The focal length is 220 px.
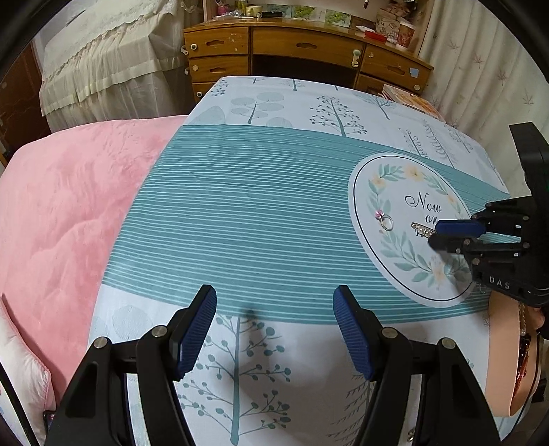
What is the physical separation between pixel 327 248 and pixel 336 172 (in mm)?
93

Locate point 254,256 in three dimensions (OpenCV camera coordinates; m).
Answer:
(-0.017, 0.027, 0.174)

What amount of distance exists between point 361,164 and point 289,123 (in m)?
0.112

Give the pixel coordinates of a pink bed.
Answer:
(62, 214)

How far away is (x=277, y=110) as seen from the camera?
11.38 inches

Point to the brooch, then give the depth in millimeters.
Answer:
(421,229), 195 millimeters

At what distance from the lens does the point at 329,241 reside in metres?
0.183

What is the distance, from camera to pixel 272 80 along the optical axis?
1.163 ft

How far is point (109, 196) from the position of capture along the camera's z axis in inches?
14.15

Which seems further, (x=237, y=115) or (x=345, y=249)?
(x=237, y=115)

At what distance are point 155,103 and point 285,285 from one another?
49.04 inches

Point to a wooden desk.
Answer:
(301, 49)

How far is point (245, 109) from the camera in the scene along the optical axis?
0.949 feet

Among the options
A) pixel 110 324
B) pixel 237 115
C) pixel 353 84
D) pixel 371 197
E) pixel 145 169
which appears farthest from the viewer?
pixel 353 84

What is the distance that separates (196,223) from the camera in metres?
0.188

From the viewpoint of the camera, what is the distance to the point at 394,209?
0.674ft

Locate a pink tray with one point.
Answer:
(509, 358)

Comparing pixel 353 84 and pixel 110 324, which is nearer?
pixel 110 324

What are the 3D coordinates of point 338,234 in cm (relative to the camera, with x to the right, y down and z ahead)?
(5.7, 1.0, 18.7)

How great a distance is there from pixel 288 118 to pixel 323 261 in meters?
0.210

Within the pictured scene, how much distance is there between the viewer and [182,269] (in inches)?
6.47
